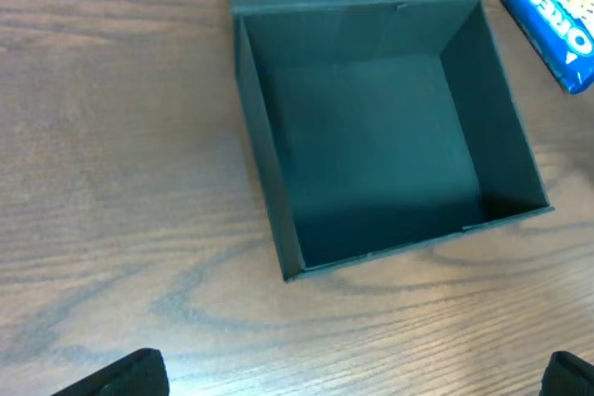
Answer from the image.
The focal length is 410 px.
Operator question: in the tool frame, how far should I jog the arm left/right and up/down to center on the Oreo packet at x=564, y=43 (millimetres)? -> right: 212mm, up: 59mm
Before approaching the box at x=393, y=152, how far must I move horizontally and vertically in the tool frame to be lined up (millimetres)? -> right: 39mm, down: 30mm
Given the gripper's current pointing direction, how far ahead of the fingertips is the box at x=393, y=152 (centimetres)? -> around 29cm
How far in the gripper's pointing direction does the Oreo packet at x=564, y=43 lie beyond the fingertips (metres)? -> around 0.37m
